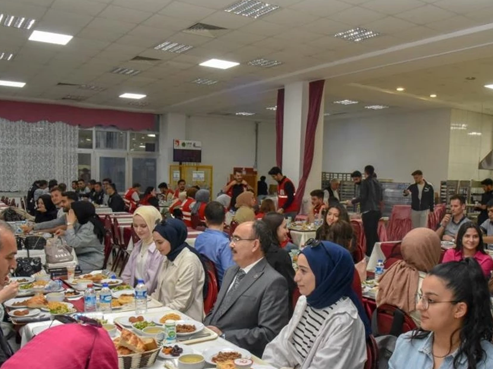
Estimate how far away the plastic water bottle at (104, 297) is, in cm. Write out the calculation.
Endpoints: (105, 283), (104, 312)
Actual size ≈ 18.9 cm
Apparent size = √((105 − 104)² + (312 − 283)²) = 29 px
Focal length ≈ 480 px
Depth = focal length × actual size ÷ apparent size = 480 × 18.9 ÷ 29 = 312.8 cm
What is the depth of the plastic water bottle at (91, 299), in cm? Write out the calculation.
Endpoints: (89, 283), (90, 312)
Actual size ≈ 19.0 cm
Apparent size = √((90 − 89)² + (312 − 283)²) = 29 px
Depth = focal length × actual size ÷ apparent size = 480 × 19.0 ÷ 29 = 314.5 cm
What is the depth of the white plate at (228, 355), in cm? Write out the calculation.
Endpoints: (205, 360), (250, 352)
Actual size ≈ 22.2 cm
Apparent size = √((250 − 205)² + (360 − 352)²) = 46 px
Depth = focal length × actual size ÷ apparent size = 480 × 22.2 ÷ 46 = 231.7 cm
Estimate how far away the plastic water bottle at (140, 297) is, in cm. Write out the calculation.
Endpoints: (139, 279), (141, 314)
Actual size ≈ 23.4 cm
Apparent size = √((141 − 139)² + (314 − 279)²) = 35 px
Depth = focal length × actual size ÷ apparent size = 480 × 23.4 ÷ 35 = 320.9 cm
